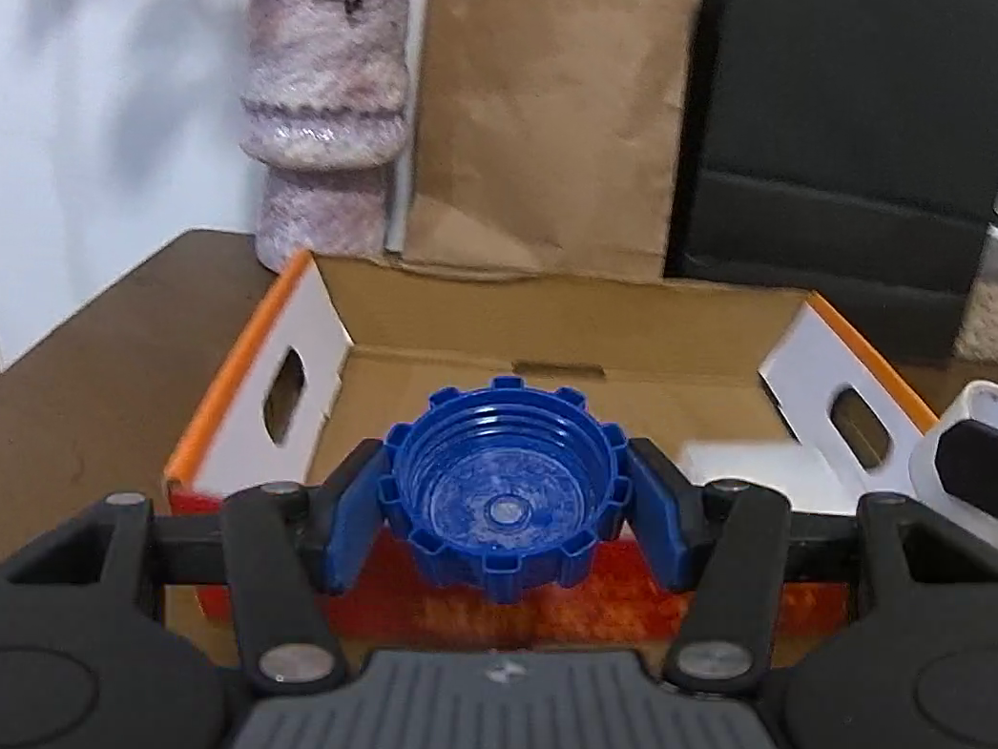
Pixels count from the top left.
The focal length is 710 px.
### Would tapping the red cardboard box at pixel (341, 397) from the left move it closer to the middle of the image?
yes

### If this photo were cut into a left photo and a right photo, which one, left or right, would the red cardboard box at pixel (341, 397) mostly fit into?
left

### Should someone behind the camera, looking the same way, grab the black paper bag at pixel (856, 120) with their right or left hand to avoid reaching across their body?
right

